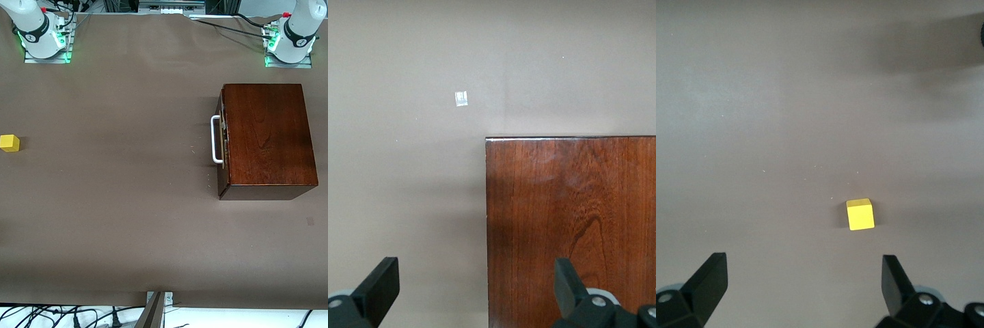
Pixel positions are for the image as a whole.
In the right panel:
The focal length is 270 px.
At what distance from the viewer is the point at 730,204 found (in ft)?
1.93

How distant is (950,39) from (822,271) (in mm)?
556

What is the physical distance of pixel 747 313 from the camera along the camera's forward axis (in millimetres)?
627

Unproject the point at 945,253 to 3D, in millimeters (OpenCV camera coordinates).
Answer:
(277, 199, 575)

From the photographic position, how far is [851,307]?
1.996 feet

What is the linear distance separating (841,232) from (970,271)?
0.30 m

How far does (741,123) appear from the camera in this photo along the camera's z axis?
560mm

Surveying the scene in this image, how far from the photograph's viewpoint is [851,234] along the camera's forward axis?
1.909 feet

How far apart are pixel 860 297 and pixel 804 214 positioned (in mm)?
236

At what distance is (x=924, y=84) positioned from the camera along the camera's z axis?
0.53 metres

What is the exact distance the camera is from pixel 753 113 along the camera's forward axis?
1.821 ft

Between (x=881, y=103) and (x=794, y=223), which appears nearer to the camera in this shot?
(x=881, y=103)

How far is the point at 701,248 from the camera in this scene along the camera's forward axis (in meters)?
0.61

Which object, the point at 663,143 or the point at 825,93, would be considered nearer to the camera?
the point at 825,93

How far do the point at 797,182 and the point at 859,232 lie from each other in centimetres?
17.6

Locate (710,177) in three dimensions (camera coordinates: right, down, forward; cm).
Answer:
(-24.0, 3.1, 58.1)
